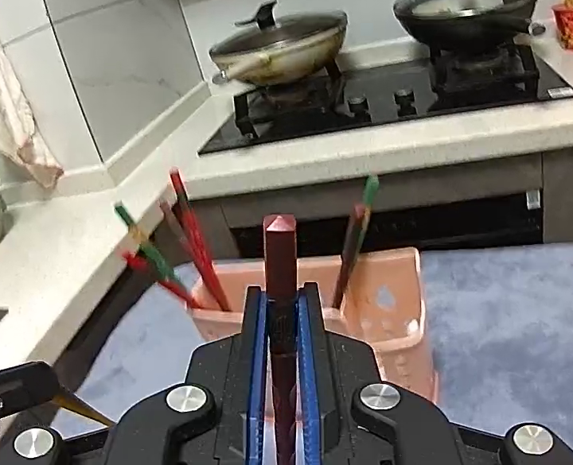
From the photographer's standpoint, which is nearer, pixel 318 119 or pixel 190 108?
pixel 318 119

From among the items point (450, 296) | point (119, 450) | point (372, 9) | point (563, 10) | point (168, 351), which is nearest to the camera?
point (119, 450)

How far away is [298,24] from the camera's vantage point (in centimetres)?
99.3

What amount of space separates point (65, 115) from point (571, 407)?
3.114 feet

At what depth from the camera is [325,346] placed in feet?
0.31

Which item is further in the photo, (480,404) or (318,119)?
(318,119)

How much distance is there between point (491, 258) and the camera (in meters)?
0.56

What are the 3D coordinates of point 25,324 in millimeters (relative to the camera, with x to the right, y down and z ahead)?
(-356, 134, 603)

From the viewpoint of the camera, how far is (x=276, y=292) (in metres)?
0.12

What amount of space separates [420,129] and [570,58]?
48.1 cm

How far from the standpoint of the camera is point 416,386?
0.38 meters

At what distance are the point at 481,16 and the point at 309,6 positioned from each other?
1.843ft

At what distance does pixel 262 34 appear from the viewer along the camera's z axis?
98.7cm

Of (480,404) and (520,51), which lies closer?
(480,404)

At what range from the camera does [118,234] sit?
772mm

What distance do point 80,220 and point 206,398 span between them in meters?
0.86

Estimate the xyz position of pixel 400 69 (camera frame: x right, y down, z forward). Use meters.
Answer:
(0.281, -0.394, 1.136)

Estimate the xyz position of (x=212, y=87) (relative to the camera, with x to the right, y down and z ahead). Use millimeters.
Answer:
(-219, -426, 1407)

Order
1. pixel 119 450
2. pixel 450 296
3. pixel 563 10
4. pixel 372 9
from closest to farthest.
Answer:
pixel 119 450 → pixel 450 296 → pixel 563 10 → pixel 372 9

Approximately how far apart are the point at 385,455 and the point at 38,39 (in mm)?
977

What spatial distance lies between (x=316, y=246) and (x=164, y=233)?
0.28m

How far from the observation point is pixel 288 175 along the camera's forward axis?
2.791 feet

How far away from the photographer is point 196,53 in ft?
4.48
